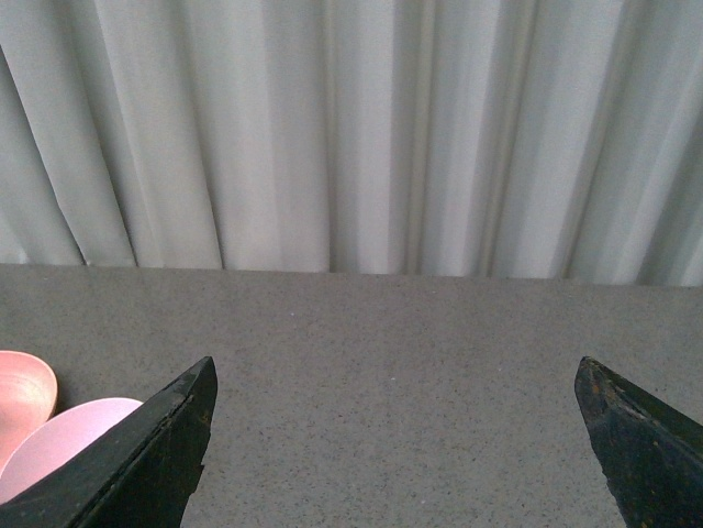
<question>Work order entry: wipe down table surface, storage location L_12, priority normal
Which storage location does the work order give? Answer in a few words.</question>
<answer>L_12</answer>
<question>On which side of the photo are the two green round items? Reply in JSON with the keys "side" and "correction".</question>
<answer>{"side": "left", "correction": "The round items are pink and peach, not green."}</answer>
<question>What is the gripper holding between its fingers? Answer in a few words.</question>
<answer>Nothing</answer>
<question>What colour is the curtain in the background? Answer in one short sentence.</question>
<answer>The curtain is light grey.</answer>
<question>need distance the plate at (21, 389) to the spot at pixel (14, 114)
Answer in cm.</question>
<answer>About 36.1 centimetres.</answer>
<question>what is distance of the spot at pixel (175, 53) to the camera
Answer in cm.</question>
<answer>About 53.3 centimetres.</answer>
